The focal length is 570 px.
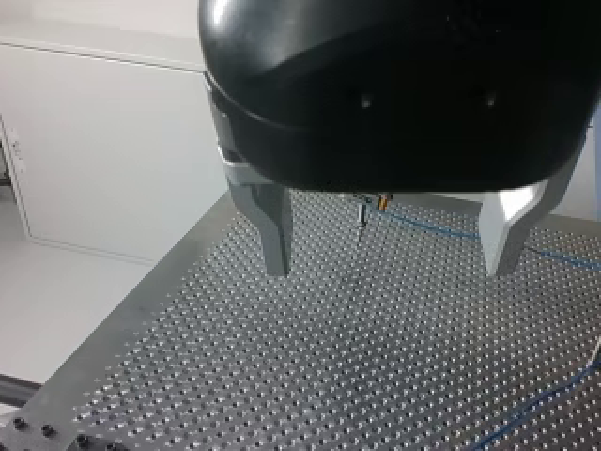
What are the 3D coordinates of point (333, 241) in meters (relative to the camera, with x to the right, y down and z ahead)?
(0.052, 0.025, 0.906)

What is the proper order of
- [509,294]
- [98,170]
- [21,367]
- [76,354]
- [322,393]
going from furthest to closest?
[98,170]
[21,367]
[509,294]
[76,354]
[322,393]

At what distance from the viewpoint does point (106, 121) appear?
5.761 ft

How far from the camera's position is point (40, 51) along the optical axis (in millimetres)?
1701

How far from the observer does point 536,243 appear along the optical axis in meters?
0.92

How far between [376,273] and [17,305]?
142.1 centimetres

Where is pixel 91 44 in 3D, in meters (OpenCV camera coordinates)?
(-0.590, -0.512, 1.691)

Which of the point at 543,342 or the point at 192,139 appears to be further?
the point at 192,139

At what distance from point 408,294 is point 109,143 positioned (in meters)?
1.29

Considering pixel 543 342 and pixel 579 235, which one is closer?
pixel 543 342

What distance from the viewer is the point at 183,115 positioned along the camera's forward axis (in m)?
1.67

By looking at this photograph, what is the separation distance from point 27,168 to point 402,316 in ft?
5.27

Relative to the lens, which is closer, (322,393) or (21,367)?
(322,393)

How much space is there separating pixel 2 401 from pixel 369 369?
0.42 m

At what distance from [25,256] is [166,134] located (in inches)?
29.82

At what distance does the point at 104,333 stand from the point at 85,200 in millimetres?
1341

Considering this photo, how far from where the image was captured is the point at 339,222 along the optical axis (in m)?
0.96

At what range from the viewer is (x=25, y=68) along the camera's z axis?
1748 mm

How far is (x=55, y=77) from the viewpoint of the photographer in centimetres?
173.1

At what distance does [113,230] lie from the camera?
1.97 meters

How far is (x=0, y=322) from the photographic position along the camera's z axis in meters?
1.77

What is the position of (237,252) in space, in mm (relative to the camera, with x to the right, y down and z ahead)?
(-94, 41, 867)

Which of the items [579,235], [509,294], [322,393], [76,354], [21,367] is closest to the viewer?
[322,393]
